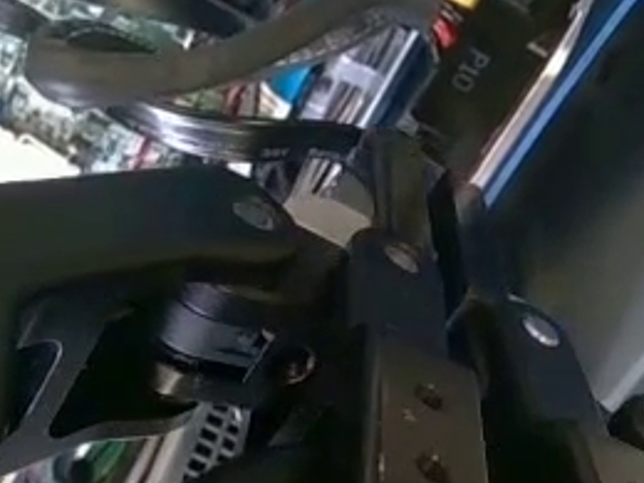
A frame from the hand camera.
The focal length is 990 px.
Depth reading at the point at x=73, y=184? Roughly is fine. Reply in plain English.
11cm or so.

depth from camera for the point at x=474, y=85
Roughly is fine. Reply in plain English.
The camera is 16cm from the point at x=474, y=85.

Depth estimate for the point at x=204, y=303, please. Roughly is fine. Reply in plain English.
11cm or so.

